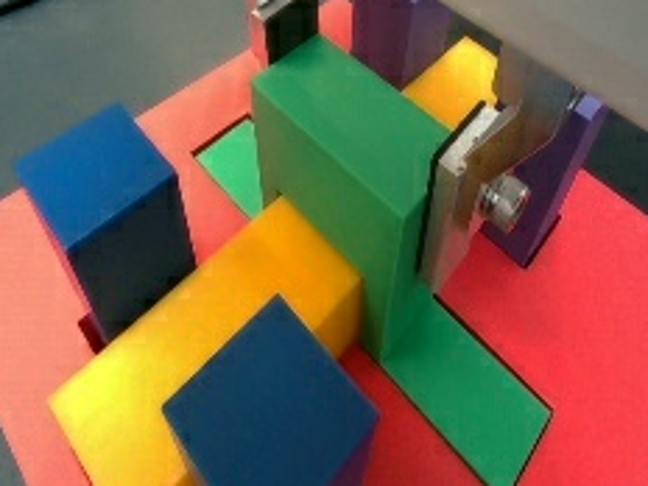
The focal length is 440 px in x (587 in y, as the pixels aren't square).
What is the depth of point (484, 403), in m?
0.145
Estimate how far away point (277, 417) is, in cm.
8.3
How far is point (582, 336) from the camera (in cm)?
16.2
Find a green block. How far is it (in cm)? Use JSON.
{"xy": [476, 403], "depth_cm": 14.5}
